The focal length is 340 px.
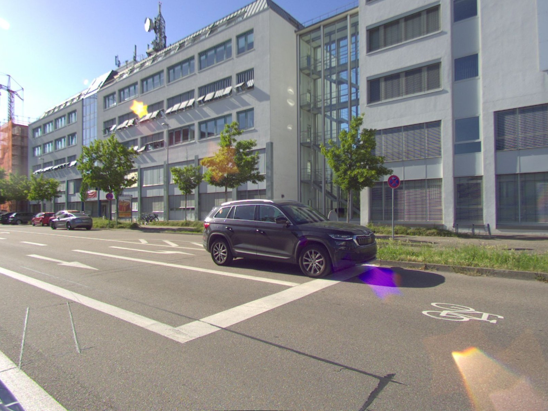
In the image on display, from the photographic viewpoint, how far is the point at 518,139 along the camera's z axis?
63.4 feet

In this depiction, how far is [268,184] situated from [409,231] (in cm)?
1341

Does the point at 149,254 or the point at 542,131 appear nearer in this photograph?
the point at 149,254

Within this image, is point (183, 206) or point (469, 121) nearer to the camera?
point (469, 121)

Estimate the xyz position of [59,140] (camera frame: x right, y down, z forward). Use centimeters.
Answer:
(-3672, -1085, 5633)

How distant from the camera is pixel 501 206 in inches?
785

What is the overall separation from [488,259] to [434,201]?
50.5 feet

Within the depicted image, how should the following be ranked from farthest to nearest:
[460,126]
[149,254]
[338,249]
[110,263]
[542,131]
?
[460,126]
[542,131]
[149,254]
[110,263]
[338,249]

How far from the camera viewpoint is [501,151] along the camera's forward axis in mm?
19830

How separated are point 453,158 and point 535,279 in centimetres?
1613

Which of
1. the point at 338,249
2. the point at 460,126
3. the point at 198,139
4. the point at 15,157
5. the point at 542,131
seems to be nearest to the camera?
the point at 338,249

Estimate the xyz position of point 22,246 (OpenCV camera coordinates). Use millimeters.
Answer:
(-11280, 1789, 14718)

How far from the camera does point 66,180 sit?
54.0 meters

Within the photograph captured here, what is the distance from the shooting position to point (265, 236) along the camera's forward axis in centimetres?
787

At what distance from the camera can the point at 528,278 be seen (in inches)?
268

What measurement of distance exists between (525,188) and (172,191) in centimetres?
3082

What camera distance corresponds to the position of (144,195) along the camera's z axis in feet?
134

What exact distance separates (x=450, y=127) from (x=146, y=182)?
3243 cm

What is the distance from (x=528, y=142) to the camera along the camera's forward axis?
19.3m

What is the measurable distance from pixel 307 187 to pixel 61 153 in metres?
44.8

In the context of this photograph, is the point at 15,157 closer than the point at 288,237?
No

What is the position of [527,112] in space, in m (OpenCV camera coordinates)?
(13.65, -4.90, 19.25)

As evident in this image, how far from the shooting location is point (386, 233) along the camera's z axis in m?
19.2
